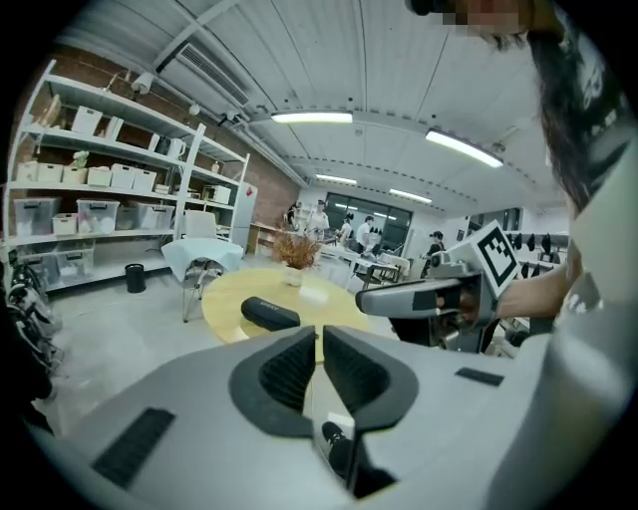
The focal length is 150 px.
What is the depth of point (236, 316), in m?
0.355
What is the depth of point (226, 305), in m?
0.385
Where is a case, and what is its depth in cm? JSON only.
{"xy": [269, 313], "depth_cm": 32.6}
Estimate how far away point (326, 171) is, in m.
4.447
